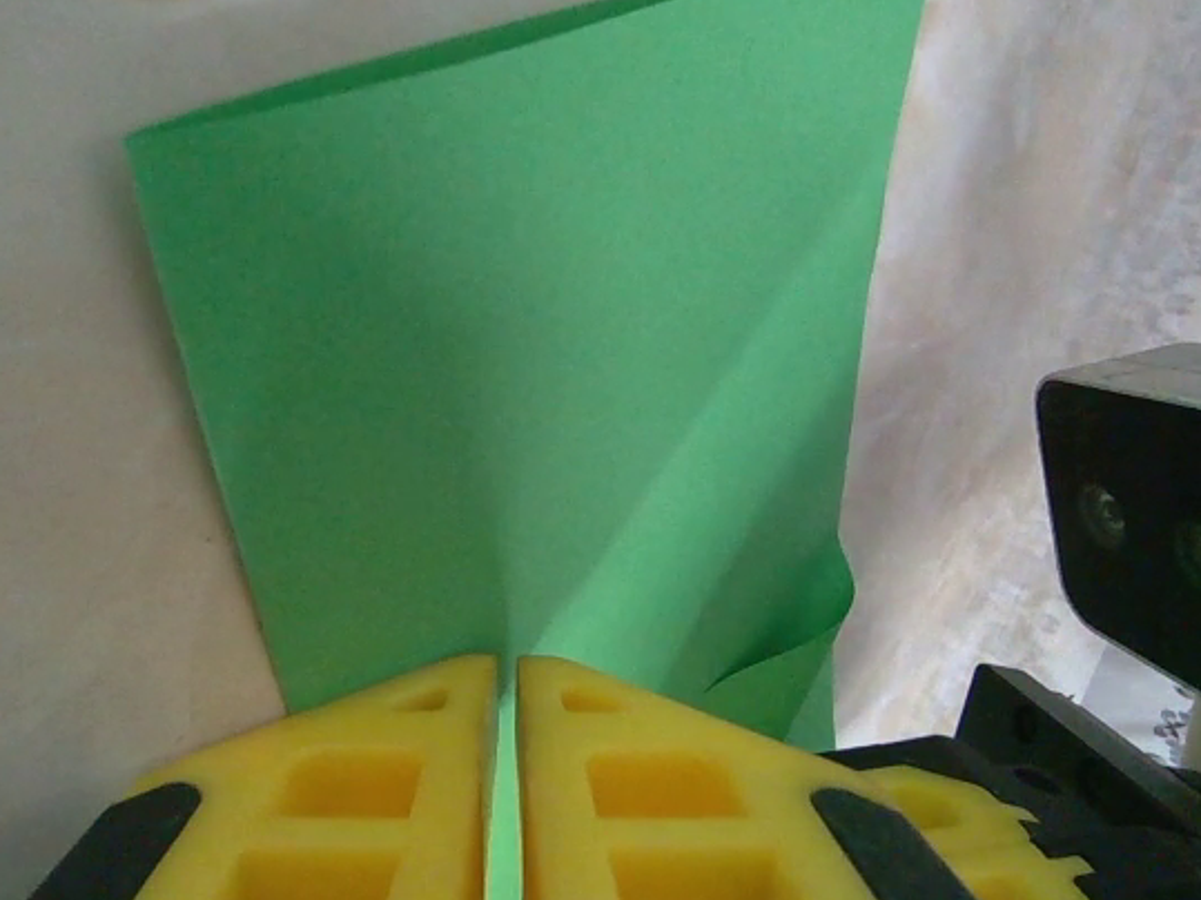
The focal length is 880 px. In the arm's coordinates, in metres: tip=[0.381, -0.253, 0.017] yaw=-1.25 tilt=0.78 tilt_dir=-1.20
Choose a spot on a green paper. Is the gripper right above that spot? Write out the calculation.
Green paper: pixel (518, 288)
Where the gripper would land: (491, 690)
Gap right in the image ≈ 0.002 m
Gap up in the image ≈ 0.046 m
Image right, in the arm's axes = (cos(yaw), sin(yaw)) = (cos(-1.25), sin(-1.25)) = (0.315, -0.949)
Image up, in the arm's axes = (-sin(yaw), cos(yaw)) = (0.949, 0.315)
Move = gap right × image right + gap up × image up = 0.002 × (0.315, -0.949) + 0.046 × (0.949, 0.315) = (0.044, 0.013) m
Goal = tip + move = (0.381, -0.253) + (0.044, 0.013) = (0.425, -0.240) m
Length of the move = √(0.044² + 0.013²) = 0.046 m
Lined up (within 0.02 m)? 0.046 ≥ 0.02, so no
